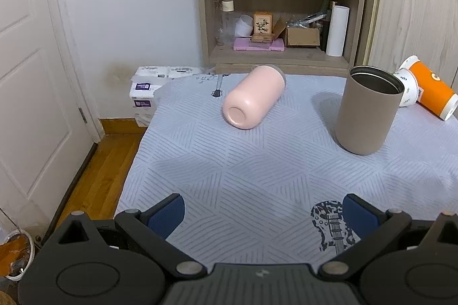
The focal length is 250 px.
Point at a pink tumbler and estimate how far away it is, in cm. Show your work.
Position in the image: (251, 100)
Edges: (240, 81), (268, 110)
Apparent size = √((268 − 240)² + (110 − 81)²) = 40 px
Actual size ≈ 5.7 cm
Distance = focal length × actual size / apparent size = 250 × 5.7 / 40 = 35.6 cm
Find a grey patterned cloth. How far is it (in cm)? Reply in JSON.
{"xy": [264, 191], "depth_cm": 27.6}
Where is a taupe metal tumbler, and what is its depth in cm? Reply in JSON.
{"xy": [373, 92], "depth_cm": 25.8}
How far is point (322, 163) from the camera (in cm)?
31.2
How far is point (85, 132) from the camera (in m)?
1.22
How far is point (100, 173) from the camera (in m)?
1.18
